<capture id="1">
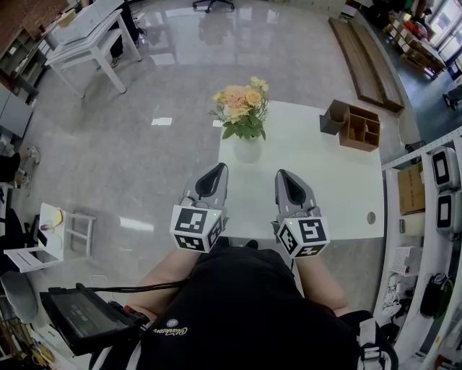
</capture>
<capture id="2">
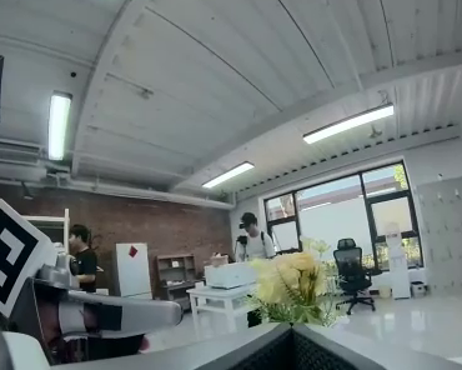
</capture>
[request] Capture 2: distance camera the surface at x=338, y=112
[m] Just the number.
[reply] 2.37
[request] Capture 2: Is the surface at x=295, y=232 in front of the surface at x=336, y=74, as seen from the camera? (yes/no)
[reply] No.
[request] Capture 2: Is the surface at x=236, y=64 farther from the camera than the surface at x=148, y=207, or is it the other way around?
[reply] surface at x=148, y=207
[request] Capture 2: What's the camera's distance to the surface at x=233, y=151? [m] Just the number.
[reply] 3.00
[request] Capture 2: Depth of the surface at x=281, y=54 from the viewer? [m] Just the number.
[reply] 1.70
